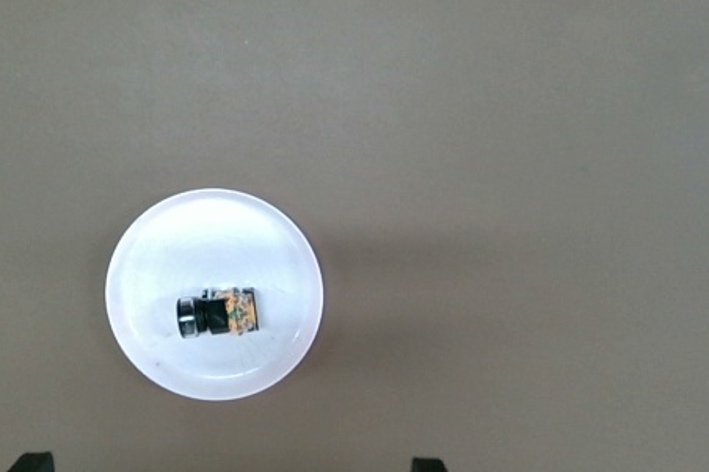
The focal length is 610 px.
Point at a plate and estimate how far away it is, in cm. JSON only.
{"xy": [199, 240], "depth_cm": 52.5}
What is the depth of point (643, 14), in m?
0.499
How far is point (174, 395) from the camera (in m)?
0.553
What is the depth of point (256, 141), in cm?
51.5
